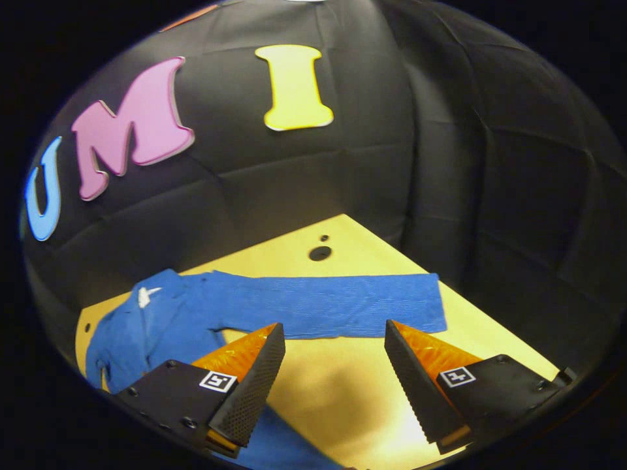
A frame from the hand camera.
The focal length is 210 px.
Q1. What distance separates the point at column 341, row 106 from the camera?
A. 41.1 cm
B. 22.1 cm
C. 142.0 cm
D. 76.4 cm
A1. A

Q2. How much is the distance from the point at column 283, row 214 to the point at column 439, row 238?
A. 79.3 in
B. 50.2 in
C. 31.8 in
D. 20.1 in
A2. D

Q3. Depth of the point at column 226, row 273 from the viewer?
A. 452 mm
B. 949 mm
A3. A

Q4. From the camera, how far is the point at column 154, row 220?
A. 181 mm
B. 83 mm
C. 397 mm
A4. C

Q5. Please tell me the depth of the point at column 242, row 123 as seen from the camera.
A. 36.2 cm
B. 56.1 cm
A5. A

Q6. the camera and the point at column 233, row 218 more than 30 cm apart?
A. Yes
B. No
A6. A

